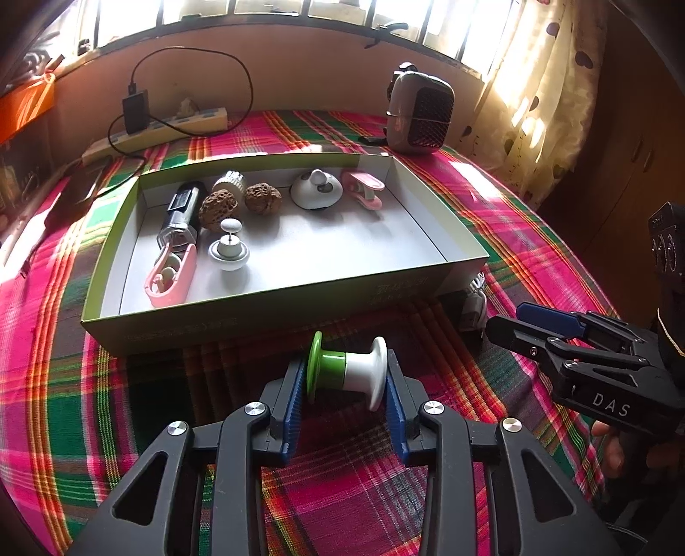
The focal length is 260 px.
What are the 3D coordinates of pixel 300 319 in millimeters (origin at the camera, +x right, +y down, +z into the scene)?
(-22, 15, 135)

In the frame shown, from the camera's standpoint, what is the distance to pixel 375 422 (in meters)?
0.116

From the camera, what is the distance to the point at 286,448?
67mm

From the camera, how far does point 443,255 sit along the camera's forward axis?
203 mm

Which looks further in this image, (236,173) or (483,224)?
(483,224)

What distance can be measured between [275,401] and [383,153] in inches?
14.10

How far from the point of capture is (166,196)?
18.0 centimetres

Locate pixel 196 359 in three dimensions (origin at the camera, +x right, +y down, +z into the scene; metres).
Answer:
(-0.075, 0.035, 0.118)

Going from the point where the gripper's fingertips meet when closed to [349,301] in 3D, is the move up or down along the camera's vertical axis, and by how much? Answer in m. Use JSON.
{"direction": "up", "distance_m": 0.029}

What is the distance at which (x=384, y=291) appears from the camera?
0.142 meters

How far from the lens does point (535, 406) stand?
132 millimetres

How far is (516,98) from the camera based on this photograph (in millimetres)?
464

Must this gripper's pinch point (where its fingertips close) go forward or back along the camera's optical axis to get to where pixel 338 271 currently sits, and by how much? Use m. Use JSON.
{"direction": "forward", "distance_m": 0.042}

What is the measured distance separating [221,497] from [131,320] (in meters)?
0.087

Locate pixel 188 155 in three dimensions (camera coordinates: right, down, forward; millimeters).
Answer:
(-189, -166, 252)

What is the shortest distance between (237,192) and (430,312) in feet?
0.539

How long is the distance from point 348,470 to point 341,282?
0.088 meters

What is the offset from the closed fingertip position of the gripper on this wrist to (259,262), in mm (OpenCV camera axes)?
(-54, -53, 35)

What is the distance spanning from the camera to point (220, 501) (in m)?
0.040

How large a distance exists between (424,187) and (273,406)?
7.96 inches

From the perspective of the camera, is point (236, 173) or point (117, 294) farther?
point (236, 173)

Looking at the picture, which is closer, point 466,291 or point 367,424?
point 367,424

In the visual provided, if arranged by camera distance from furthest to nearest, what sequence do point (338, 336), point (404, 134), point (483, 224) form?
point (404, 134)
point (483, 224)
point (338, 336)

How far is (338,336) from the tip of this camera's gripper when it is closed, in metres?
0.016

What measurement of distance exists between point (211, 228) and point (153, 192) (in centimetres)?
8.3

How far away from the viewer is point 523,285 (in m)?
0.209

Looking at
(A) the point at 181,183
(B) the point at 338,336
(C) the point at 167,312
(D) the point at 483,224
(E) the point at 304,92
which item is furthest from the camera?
(E) the point at 304,92
